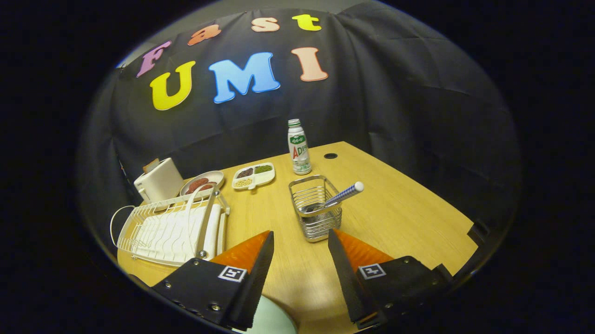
The estimated depth of pixel 218,88 from the camera is 0.59 meters.
The estimated depth of the green label at 298,147 from the camera is 0.45 meters.
The estimated depth of the light wooden table at 399,218 from the camera is 0.24 meters.
The estimated depth of pixel 212,75 from the camera is 0.54 meters.
The estimated depth of pixel 236,269 from the camera is 0.07 meters.
